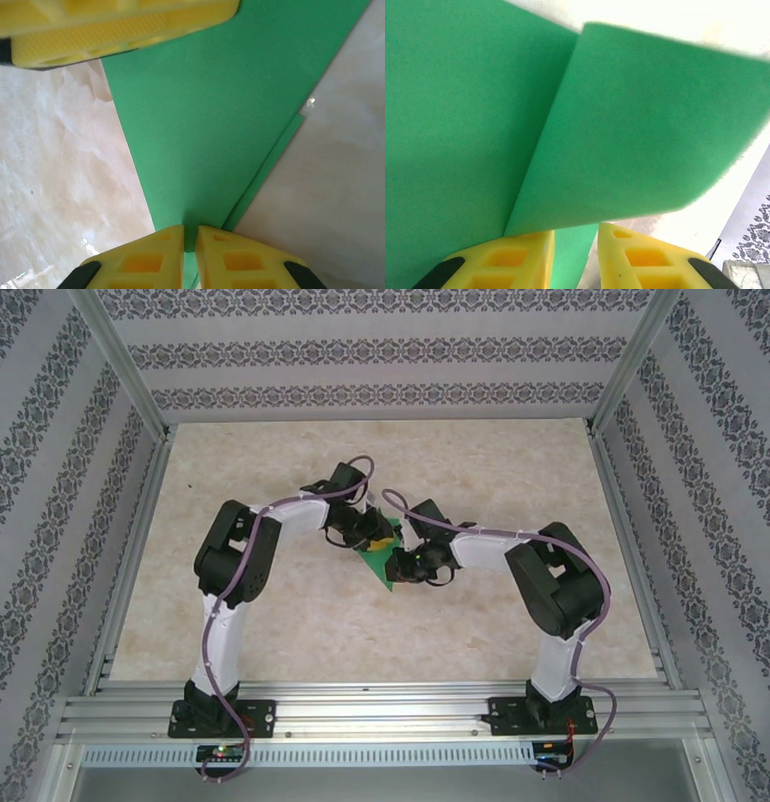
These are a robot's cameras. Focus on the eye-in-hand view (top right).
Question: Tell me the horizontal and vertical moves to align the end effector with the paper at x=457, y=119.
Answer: left 2.7 cm and up 5.4 cm

